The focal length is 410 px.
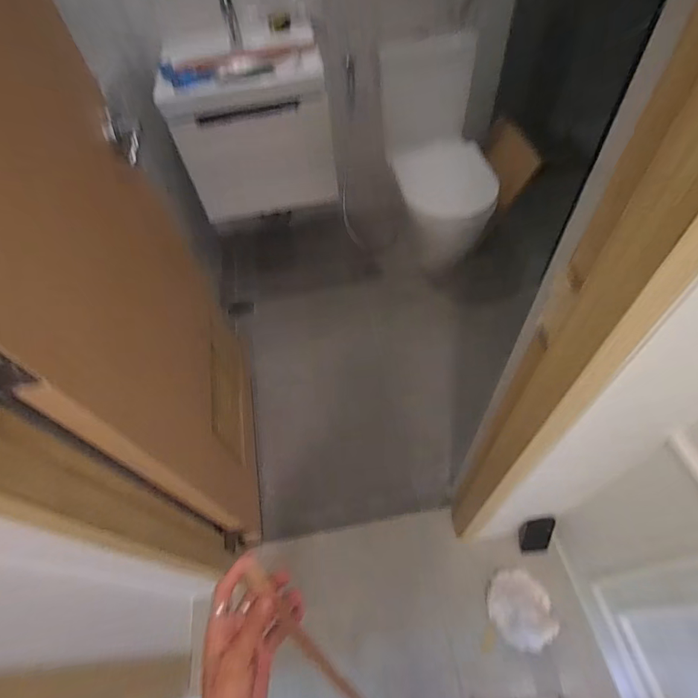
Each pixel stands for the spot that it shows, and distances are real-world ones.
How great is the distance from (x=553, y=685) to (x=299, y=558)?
0.757 m

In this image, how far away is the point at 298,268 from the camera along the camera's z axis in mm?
1997

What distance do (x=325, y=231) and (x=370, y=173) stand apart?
33.8cm

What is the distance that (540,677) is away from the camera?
1.098m

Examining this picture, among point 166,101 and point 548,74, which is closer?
point 166,101

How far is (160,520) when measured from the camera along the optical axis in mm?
799

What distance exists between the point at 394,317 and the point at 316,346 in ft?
1.343

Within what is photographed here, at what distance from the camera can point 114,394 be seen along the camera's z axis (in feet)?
2.198

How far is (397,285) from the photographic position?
1.952m

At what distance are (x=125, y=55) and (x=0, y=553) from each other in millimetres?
1558

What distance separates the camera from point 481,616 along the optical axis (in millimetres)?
1159

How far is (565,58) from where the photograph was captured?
156.6 cm

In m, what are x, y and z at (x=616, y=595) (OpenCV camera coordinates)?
(0.630, 0.578, 0.984)

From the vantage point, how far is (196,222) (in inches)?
68.85

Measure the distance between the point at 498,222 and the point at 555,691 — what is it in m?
1.759

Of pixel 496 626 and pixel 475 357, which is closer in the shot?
pixel 496 626

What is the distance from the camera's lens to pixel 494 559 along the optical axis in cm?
120.9

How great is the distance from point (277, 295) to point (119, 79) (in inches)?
39.50

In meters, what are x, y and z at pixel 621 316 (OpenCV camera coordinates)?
(0.243, -0.030, 0.366)

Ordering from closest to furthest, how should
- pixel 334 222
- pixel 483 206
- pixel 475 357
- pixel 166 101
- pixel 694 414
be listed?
1. pixel 694 414
2. pixel 166 101
3. pixel 483 206
4. pixel 475 357
5. pixel 334 222

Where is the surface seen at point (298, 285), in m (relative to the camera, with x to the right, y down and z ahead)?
(-0.246, -0.317, 2.009)

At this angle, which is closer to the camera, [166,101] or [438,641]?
[438,641]

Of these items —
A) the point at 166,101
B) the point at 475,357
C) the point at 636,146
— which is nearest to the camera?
the point at 636,146
